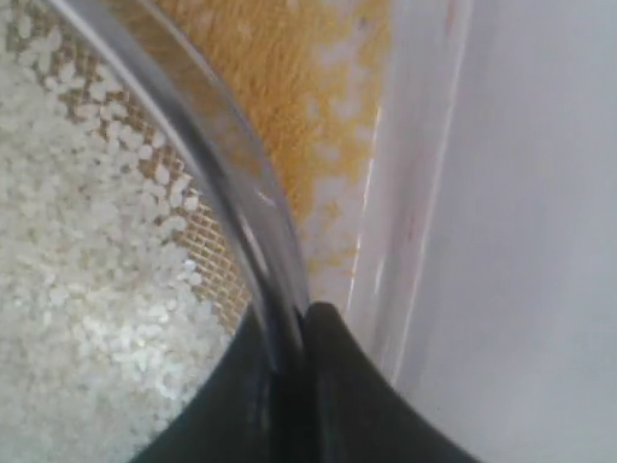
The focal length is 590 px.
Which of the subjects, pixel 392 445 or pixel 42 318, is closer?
pixel 392 445

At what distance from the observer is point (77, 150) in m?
0.135

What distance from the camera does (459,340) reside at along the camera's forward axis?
17.9 cm

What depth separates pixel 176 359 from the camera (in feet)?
0.485

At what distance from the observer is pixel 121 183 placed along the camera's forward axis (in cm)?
13.7

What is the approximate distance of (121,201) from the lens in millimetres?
139

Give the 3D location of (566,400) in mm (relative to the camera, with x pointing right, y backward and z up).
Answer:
(75, -181, -49)

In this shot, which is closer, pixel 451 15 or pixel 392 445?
pixel 392 445

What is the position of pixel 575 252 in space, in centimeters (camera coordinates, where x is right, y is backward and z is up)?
(7.1, -16.3, -0.5)

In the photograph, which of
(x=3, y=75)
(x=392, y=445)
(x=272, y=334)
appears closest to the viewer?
(x=392, y=445)

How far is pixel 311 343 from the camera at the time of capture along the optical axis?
99mm

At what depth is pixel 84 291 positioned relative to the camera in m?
0.145

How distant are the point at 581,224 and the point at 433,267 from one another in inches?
1.56

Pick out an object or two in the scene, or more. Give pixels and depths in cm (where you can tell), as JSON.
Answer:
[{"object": "whitish rice-like grains", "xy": [31, 241], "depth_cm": 14.2}, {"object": "yellow granules", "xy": [259, 37]}]

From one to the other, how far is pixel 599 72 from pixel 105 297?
131 mm

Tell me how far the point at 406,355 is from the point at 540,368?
3.7 centimetres

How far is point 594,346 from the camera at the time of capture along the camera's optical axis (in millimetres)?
173

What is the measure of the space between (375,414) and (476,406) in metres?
0.119
